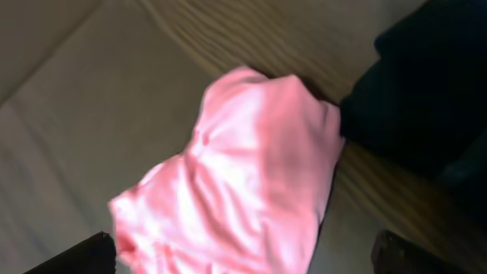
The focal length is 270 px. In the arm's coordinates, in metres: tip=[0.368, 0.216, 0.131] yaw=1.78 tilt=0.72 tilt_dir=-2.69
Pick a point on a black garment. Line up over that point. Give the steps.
Black garment: pixel (421, 107)
Going straight down, the gripper lands at: (266, 231)
Offset right in the image ≈ 0.118 m
Offset up in the image ≈ 0.092 m
Image right, in the arm's axes = (cos(yaw), sin(yaw)) = (cos(1.78), sin(1.78)) = (-0.208, 0.978)
Image up, in the arm's axes = (-sin(yaw), cos(yaw)) = (-0.978, -0.208)
Move = offset right * image right + offset up * image up = 0.118 * (-0.208, 0.978) + 0.092 * (-0.978, -0.208) = (-0.115, 0.096) m
Goal = tip + move = (0.368, 0.216) + (-0.115, 0.096) = (0.253, 0.312) m
Distance to move = sqrt((-0.115)^2 + 0.096^2) = 0.150 m
Lined up already (within 0.02 m)? 0.150 >= 0.02, so no
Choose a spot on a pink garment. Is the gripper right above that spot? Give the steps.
Pink garment: pixel (218, 217)
Going straight down, the gripper lands at: (266, 231)
Offset right in the image ≈ -0.037 m
Offset up in the image ≈ 0.009 m
Image right, in the arm's axes = (cos(yaw), sin(yaw)) = (cos(1.78), sin(1.78)) = (-0.208, 0.978)
Image up, in the arm's axes = (-sin(yaw), cos(yaw)) = (-0.978, -0.208)
Move = offset right * image right + offset up * image up = -0.037 * (-0.208, 0.978) + 0.009 * (-0.978, -0.208) = (-0.001, -0.038) m
Goal = tip + move = (0.368, 0.216) + (-0.001, -0.038) = (0.367, 0.178) m
Distance to move = sqrt((-0.001)^2 + (-0.038)^2) = 0.038 m
Lined up (within 0.02 m)? 0.038 >= 0.02, so no
